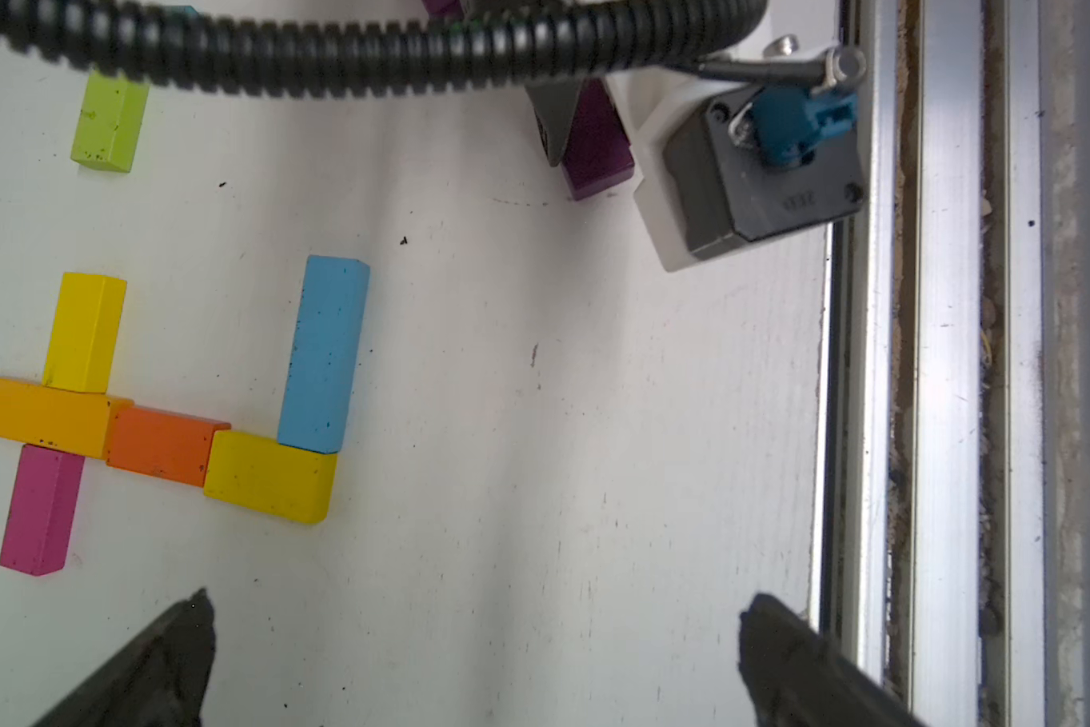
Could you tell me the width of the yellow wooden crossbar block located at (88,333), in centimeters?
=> The span of the yellow wooden crossbar block located at (88,333) from edge to edge is 3.5 cm.
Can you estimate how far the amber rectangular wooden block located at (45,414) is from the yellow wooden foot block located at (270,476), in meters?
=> Measured point to point, the yellow wooden foot block located at (270,476) and the amber rectangular wooden block located at (45,414) are 0.141 m apart.
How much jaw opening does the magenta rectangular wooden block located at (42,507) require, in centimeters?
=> The magenta rectangular wooden block located at (42,507) measures 3.3 cm across.
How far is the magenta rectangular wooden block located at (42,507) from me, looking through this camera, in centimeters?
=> The magenta rectangular wooden block located at (42,507) sits 28.3 cm from the camera.
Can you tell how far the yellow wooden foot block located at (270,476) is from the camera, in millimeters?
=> The yellow wooden foot block located at (270,476) is at a depth of 254 mm.
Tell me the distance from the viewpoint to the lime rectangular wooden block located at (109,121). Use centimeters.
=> From the lens, the lime rectangular wooden block located at (109,121) is about 30.7 cm away.
